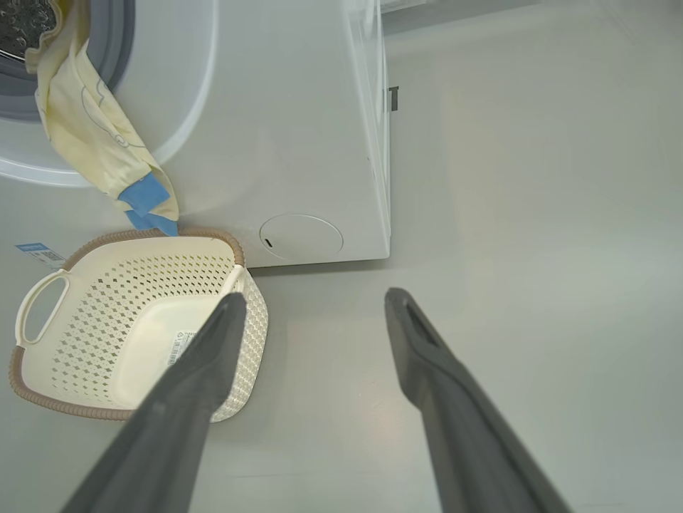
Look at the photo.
Prompt: How much is the distance from the grey gasket @ (124, 43) to the big white front-loading washing machine @ (288, 106) (cm)?
Response: 14.4 centimetres

Prompt: Determine whether point (585, 100) or the big white front-loading washing machine @ (288, 106) is closer to the camera.
Response: the big white front-loading washing machine @ (288, 106)

Prompt: point (76, 396) or point (64, 77) nearer to camera
Response: point (64, 77)

Prompt: Quick one: depth of point (469, 313) (cm)?
Response: 44.4 centimetres

Prompt: Looking at this photo, what's the depth of the grey gasket @ (124, 43) (cm)?
Response: 27.0 centimetres

Prompt: Let me know the depth of point (39, 425). [cm]
Response: 48.5 centimetres

Prompt: I want to know how far point (225, 485) is from the camera. [cm]
Response: 39.5 centimetres

Prompt: How far is point (350, 290) from me, looking through this camera (cm)?
Response: 49.5 centimetres

